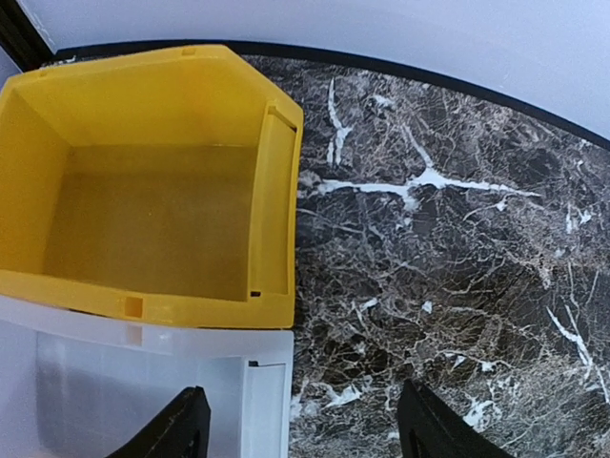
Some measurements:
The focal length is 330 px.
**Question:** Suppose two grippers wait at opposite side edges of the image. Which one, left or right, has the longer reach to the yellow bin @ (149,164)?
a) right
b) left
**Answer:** a

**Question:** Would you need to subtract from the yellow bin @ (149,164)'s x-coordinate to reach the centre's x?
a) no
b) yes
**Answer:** a

